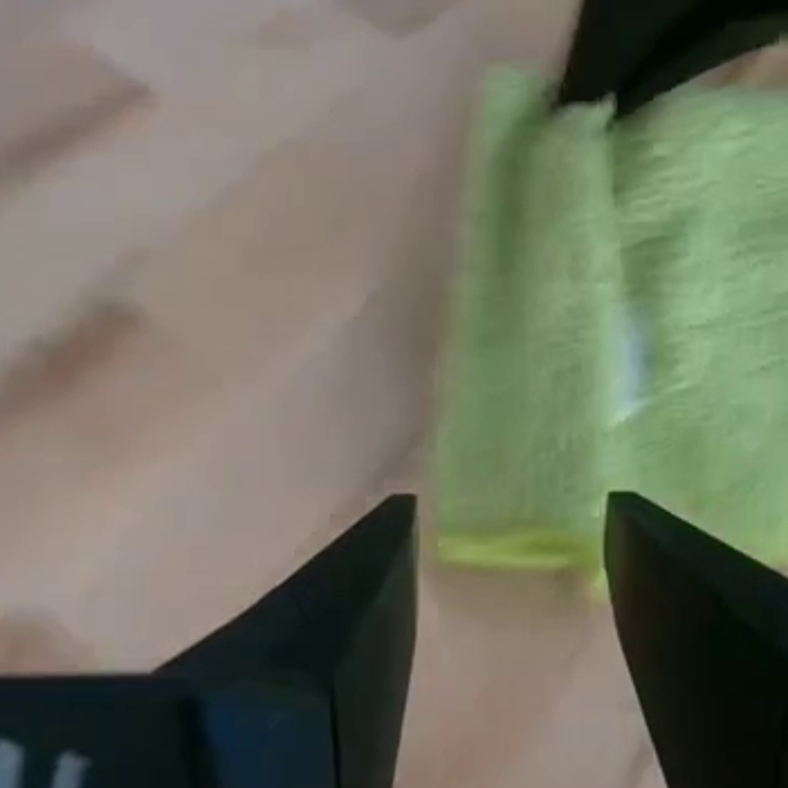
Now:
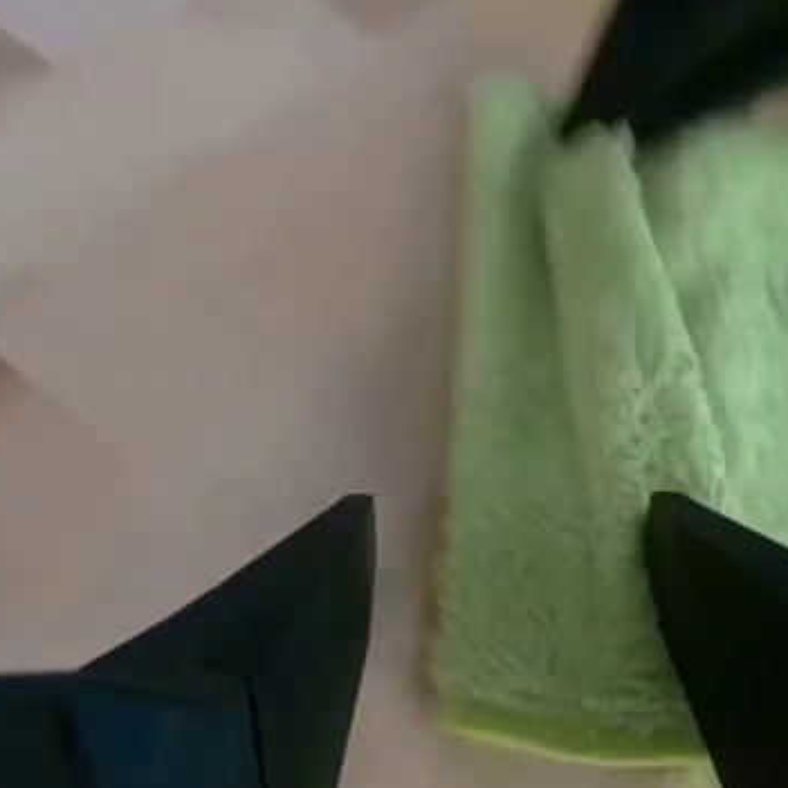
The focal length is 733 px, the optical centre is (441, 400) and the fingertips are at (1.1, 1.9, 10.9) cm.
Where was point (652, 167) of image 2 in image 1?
[624, 132]
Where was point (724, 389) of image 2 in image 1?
[678, 313]
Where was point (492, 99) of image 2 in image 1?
[491, 88]
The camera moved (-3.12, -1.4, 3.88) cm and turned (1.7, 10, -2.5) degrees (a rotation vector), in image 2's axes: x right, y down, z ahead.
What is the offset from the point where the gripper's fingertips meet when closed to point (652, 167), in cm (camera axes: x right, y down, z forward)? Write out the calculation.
Same point in image 1: (624, 132)
Lens distortion: small
Corrected for the turn = (624, 132) rotated by (-1.7, -10, 2.5) degrees = (502, 169)
Disparity in x = 502 − 652 = -150 px
Pixels from centre = 502 − 441 = 61 px
Depth = (focal length × move right − pixels from centre × move ahead) ÷ disparity = (733 × (-3.12) − 61 × 3.88) ÷ (-150) = (-2286.96 − 236.68) ÷ (-150) = -2523.64 ÷ (-150) = 16.8 cm
Right of the camera = (x − centre x) × depth ÷ focal length = (652 − 441) × 16.8 ÷ 733 = 4.8 cm
Down from the camera = (y − centre y) × depth ÷ focal length = (167 − 400) × 16.8 ÷ 733 = -5.3 cm
From the fingertips = (right, down, depth) − fingertips = (4.8, -5.3, 16.8) − (1.1, 1.9, 10.9) = (3.7, -7.2, 5.9) cm
Would the fingertips close on that exact spot? no
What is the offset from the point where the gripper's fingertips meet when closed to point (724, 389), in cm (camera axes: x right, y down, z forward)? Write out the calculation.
Same point in image 1: (678, 313)
Lens distortion: small
Corrected for the turn = (678, 313) rotated by (-1.7, -10, 2.5) degrees = (545, 345)
Disparity in x = 545 − 724 = -179 px
Pixels from centre = 545 − 441 = 104 px
Depth = (focal length × move right − pixels from centre × move ahead) ÷ disparity = (733 × (-3.12) − 104 × 3.88) ÷ (-179) = (-2286.96 − 403.52) ÷ (-179) = -2690.48 ÷ (-179) = 15.0 cm
Right of the camera = (x − centre x) × depth ÷ focal length = (724 − 441) × 15.0 ÷ 733 = 5.8 cm
Down from the camera = (y − centre y) × depth ÷ focal length = (389 − 400) × 15.0 ÷ 733 = -0.2 cm
From the fingertips = (right, down, depth) − fingertips = (5.8, -0.2, 15.0) − (1.1, 1.9, 10.9) = (4.7, -2.1, 4.1) cm
Would the fingertips close on that exact spot? no
